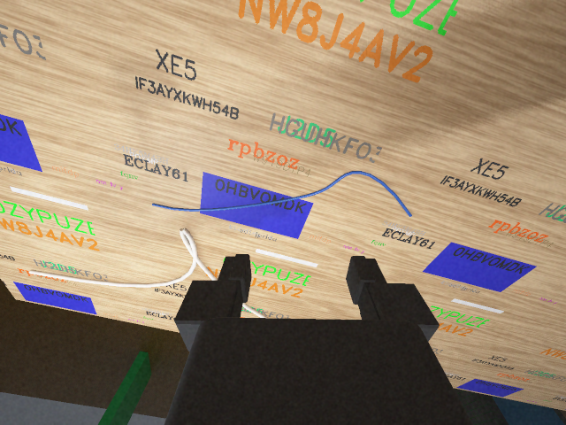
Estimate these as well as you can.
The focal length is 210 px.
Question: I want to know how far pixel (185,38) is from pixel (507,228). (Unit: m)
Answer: distance from pixel (185,38) to pixel (507,228) is roughly 0.36 m

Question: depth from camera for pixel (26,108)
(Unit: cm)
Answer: The z-distance from the camera to pixel (26,108) is 19 cm.

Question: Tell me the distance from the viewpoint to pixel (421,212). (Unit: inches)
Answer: Relative to the camera, pixel (421,212) sits at a depth of 9 in.

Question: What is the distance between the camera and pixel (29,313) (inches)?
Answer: From where the picture was taken, pixel (29,313) is about 66 in away.

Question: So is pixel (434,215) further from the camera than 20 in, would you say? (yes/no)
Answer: no

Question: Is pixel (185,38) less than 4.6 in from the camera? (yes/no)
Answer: no

